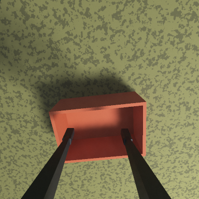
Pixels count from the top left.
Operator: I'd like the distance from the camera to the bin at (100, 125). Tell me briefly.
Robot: About 255 millimetres.
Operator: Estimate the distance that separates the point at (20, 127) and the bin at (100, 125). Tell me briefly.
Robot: 173 millimetres or so.
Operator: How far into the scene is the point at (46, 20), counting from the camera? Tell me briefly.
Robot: Estimated at 196 millimetres.
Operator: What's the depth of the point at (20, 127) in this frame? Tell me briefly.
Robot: Somewhere near 259 millimetres.
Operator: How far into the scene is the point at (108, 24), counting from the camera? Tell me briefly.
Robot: It's about 199 millimetres away.
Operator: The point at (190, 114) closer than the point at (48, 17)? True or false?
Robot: false
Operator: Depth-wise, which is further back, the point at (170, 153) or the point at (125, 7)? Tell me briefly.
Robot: I think the point at (170, 153).
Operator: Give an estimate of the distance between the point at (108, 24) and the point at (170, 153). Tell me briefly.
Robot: They're about 303 millimetres apart.
